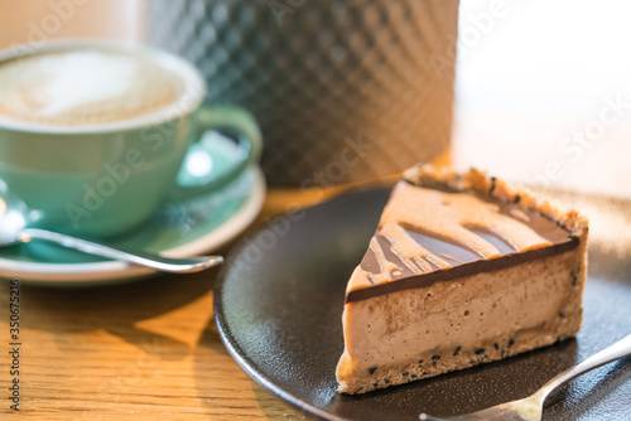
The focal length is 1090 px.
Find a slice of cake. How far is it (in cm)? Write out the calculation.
Pixel: (459, 280)
Edge pixels: (336, 371), (583, 217)
Apparent span = sqrt((583 - 336)^2 + (371 - 217)^2) = 291 px
True span ≈ 11.0 cm
Distance = focal length * true span / apparent span = 1090 * 11.0 / 291 = 41.2 cm
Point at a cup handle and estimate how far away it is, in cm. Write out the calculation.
Pixel: (242, 145)
Edge pixels: (186, 199), (245, 110)
Apparent span = sqrt((245 - 186)^2 + (199 - 110)^2) = 107 px
True span ≈ 5.0 cm
Distance = focal length * true span / apparent span = 1090 * 5.0 / 107 = 50.9 cm
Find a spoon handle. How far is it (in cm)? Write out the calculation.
Pixel: (124, 253)
Edge pixels: (20, 233), (220, 264)
Apparent span = sqrt((220 - 20)^2 + (264 - 233)^2) = 202 px
True span ≈ 7.9 cm
Distance = focal length * true span / apparent span = 1090 * 7.9 / 202 = 42.6 cm
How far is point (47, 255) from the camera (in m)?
0.446
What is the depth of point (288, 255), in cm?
45.2
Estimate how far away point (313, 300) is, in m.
0.427
